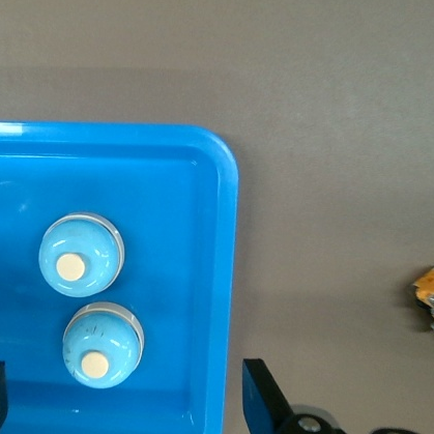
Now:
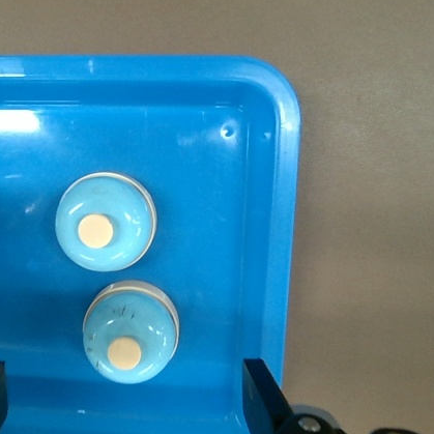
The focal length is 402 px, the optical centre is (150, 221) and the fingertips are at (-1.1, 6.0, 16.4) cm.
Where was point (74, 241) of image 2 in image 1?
[53, 274]
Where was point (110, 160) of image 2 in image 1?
[86, 201]
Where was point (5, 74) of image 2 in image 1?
out of view
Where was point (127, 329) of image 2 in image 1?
[97, 345]
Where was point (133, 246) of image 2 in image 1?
[103, 274]
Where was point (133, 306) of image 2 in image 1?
[102, 325]
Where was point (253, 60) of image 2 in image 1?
[200, 130]
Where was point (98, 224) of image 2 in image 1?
[72, 261]
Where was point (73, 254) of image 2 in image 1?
[52, 283]
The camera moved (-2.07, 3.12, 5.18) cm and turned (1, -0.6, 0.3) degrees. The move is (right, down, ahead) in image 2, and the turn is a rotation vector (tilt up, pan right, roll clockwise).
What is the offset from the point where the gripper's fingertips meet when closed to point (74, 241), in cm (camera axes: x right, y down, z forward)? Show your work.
Same point in image 1: (53, 274)
Lens distortion: small
Without the rotation = (53, 274) rotated by (-1, 0.6, -0.3) degrees = (58, 282)
Shift in y = 282 - 241 = 41 px
Pixels from centre = 282 - 221 = 61 px
Depth = (focal length * move down - pixels from centre * move ahead) / shift = (402 * 3.12 - 61 * 5.18) / 41 = (1254.24 - 315.98) / 41 = 938.26 / 41 = 22.9 cm
Right of the camera = (x - centre x) * depth / focal length = (74 - 150) * 22.9 / 402 = -4.3 cm
Down from the camera = (y - centre y) * depth / focal length = (241 - 221) * 22.9 / 402 = 1.1 cm
From the fingertips = (right, down, depth) - fingertips = (-4.3, 1.1, 22.9) - (-1.1, 6.0, 16.4) = (-3.2, -4.9, 6.5) cm
Would the fingertips close on that exact spot? no
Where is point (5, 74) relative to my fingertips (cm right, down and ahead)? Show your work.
Same point in image 1: out of view, so can't triangulate
Depth by eye ~ 22.8 cm
Right of the camera = (x - centre x) * depth / focal length = (5 - 150) * 22.8 / 402 = -8.2 cm
Down from the camera = (y - centre y) * depth / focal length = (74 - 221) * 22.8 / 402 = -8.3 cm
From the fingertips = (right, down, depth) - fingertips = (-8.2, -8.3, 22.8) - (-1.1, 6.0, 16.4) = (-7.1, -14.3, 6.4) cm
Would the fingertips close on that exact spot? no
